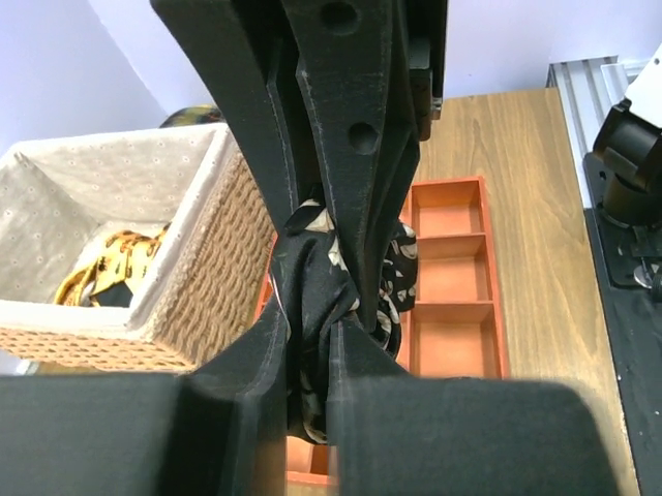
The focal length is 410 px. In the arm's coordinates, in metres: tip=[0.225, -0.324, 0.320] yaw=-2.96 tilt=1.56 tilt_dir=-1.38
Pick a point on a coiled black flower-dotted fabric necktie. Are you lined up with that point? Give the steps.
Coiled black flower-dotted fabric necktie: at (306, 253)
Where the gripper would land if it went straight down: (316, 303)
Gap right in the picture ≈ 0.007 m, after correcting for the viewing angle (in raw pixels, the point is left of the landing spot)
Gap up in the picture ≈ -0.005 m, after correcting for the viewing angle (in raw pixels, the point is above the landing spot)
Picture right, in the arm's axes = (cos(yaw), sin(yaw)) = (cos(-2.96), sin(-2.96)) = (-0.984, -0.181)
Picture up, in the arm's axes = (-sin(yaw), cos(yaw)) = (0.181, -0.984)
Move = gap right × picture right + gap up × picture up = 0.007 × (-0.984, -0.181) + (-0.005) × (0.181, -0.984) = (-0.008, 0.004) m
Goal = tip + move = (0.225, -0.324) + (-0.008, 0.004) = (0.217, -0.320) m
Length of the move = √((-0.008)² + 0.004²) = 0.009 m
Lined up (within 0.02 m)? 0.009 < 0.02, so yes
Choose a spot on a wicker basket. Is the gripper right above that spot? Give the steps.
Wicker basket: at (193, 302)
Where the gripper would land if it went straight down: (316, 303)
Gap right in the picture ≈ -0.192 m
Gap up in the picture ≈ 0.141 m
Picture right, in the arm's axes = (cos(yaw), sin(yaw)) = (cos(-2.96), sin(-2.96)) = (-0.984, -0.181)
Picture up, in the arm's axes = (-sin(yaw), cos(yaw)) = (0.181, -0.984)
Move = gap right × picture right + gap up × picture up = -0.192 × (-0.984, -0.181) + 0.141 × (0.181, -0.984) = (0.214, -0.104) m
Goal = tip + move = (0.225, -0.324) + (0.214, -0.104) = (0.439, -0.428) m
Length of the move = √(0.214² + (-0.104)²) = 0.238 m
Lined up (within 0.02 m)? 0.238 ≥ 0.02, so no
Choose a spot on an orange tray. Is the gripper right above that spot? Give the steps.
Orange tray: at (453, 338)
Where the gripper would land if it went straight down: (316, 303)
Gap right in the picture ≈ 0.058 m
Gap up in the picture ≈ 0.122 m, after correcting for the viewing angle (in raw pixels, the point is below the landing spot)
Picture right, in the arm's axes = (cos(yaw), sin(yaw)) = (cos(-2.96), sin(-2.96)) = (-0.984, -0.181)
Picture up, in the arm's axes = (-sin(yaw), cos(yaw)) = (0.181, -0.984)
Move = gap right × picture right + gap up × picture up = 0.058 × (-0.984, -0.181) + 0.122 × (0.181, -0.984) = (-0.035, -0.131) m
Goal = tip + move = (0.225, -0.324) + (-0.035, -0.131) = (0.190, -0.455) m
Length of the move = √((-0.035)² + (-0.131)²) = 0.136 m
Lined up (within 0.02 m)? 0.136 ≥ 0.02, so no
